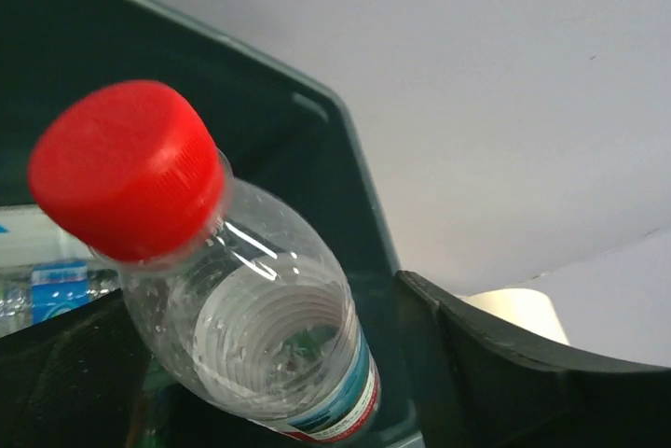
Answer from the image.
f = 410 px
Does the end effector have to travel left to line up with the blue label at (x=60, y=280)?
yes
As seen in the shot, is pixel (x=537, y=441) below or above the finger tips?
In the shot, pixel (x=537, y=441) is below the finger tips.
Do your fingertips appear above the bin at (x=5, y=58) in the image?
No.
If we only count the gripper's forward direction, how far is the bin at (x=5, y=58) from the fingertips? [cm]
14.4 cm along the approach axis.
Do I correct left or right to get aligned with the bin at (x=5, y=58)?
Going by the photo, left.
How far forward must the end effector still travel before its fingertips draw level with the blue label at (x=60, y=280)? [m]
0.108 m more.
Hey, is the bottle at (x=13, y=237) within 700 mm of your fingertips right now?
yes
